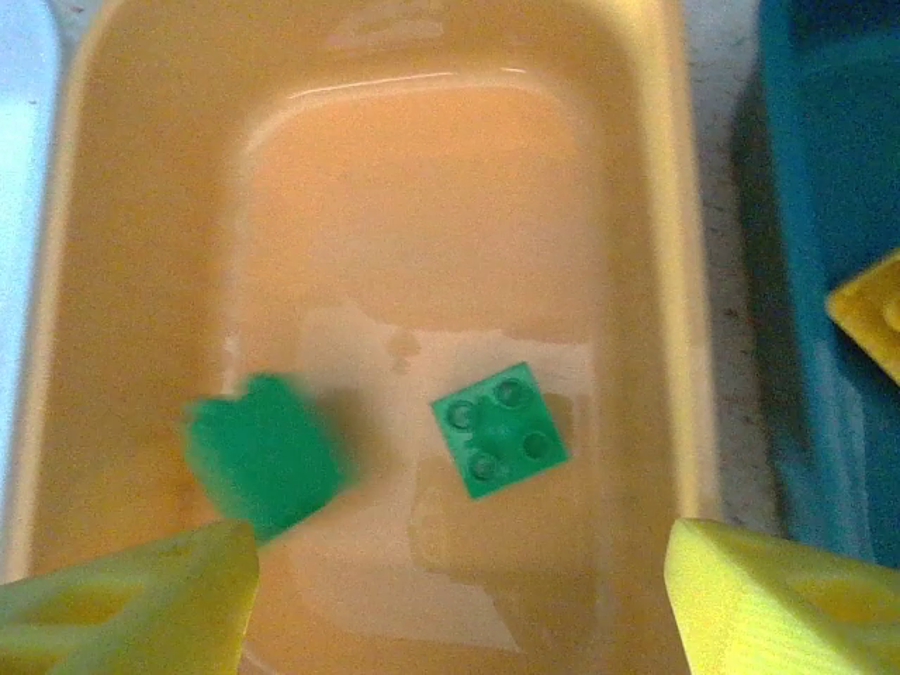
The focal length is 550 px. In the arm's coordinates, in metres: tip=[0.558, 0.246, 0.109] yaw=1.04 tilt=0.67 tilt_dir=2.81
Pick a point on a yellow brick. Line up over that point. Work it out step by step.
Yellow brick: pixel (876, 317)
Where the gripper would land: (501, 503)
Error right in the picture ≈ 0.104 m
Error up in the picture ≈ 0.050 m
Picture right, in the arm's axes = (cos(yaw), sin(yaw)) = (cos(1.04), sin(1.04)) = (0.506, 0.862)
Picture up, in the arm's axes = (-sin(yaw), cos(yaw)) = (-0.862, 0.506)
Move = error right × picture right + error up × picture up = 0.104 × (0.506, 0.862) + 0.050 × (-0.862, 0.506) = (0.010, 0.115) m
New position = tip + move = (0.558, 0.246) + (0.010, 0.115) = (0.568, 0.361) m
Distance to move = √(0.010² + 0.115²) = 0.115 m
Lined up before moving (within 0.02 m)? 0.115 ≥ 0.02, so no
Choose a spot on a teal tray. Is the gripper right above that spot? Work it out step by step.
Teal tray: pixel (830, 169)
Where the gripper would land: (501, 503)
Error right in the picture ≈ 0.108 m
Error up in the picture ≈ 0.103 m
Picture right, in the arm's axes = (cos(yaw), sin(yaw)) = (cos(1.04), sin(1.04)) = (0.506, 0.862)
Picture up, in the arm's axes = (-sin(yaw), cos(yaw)) = (-0.862, 0.506)
Move = error right × picture right + error up × picture up = 0.108 × (0.506, 0.862) + 0.103 × (-0.862, 0.506) = (-0.034, 0.145) m
New position = tip + move = (0.558, 0.246) + (-0.034, 0.145) = (0.524, 0.391) m
Distance to move = √((-0.034)² + 0.145²) = 0.149 m
Lined up (within 0.02 m)? 0.149 ≥ 0.02, so no
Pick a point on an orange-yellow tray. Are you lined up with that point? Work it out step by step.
Orange-yellow tray: pixel (422, 197)
Where the gripper would land: (501, 503)
Error right in the picture ≈ -0.025 m
Error up in the picture ≈ 0.105 m
Picture right, in the arm's axes = (cos(yaw), sin(yaw)) = (cos(1.04), sin(1.04)) = (0.506, 0.862)
Picture up, in the arm's axes = (-sin(yaw), cos(yaw)) = (-0.862, 0.506)
Move = error right × picture right + error up × picture up = -0.025 × (0.506, 0.862) + 0.105 × (-0.862, 0.506) = (-0.103, 0.032) m
New position = tip + move = (0.558, 0.246) + (-0.103, 0.032) = (0.455, 0.278) m
Distance to move = √((-0.103)² + 0.032²) = 0.108 m
Lined up (within 0.02 m)? 0.108 ≥ 0.02, so no
